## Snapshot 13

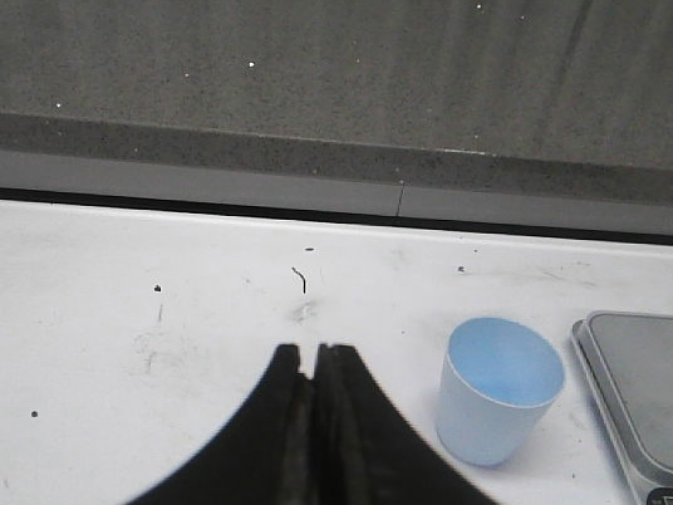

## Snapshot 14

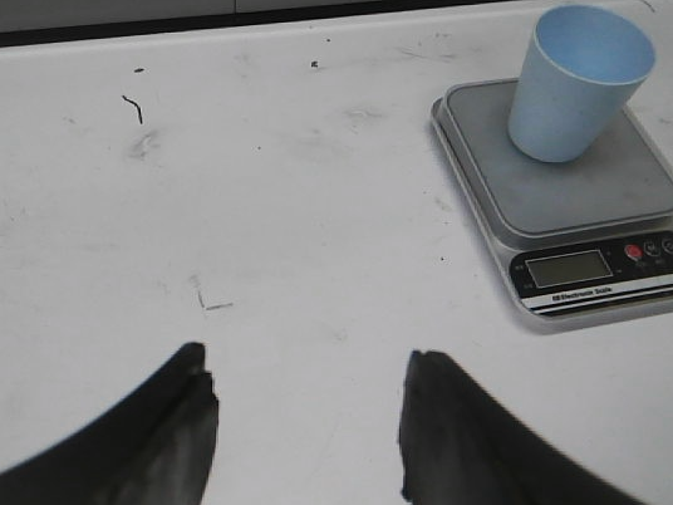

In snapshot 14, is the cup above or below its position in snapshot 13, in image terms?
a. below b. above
b.
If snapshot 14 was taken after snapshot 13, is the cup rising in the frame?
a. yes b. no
a.
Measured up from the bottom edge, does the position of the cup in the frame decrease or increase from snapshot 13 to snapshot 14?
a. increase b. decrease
a.
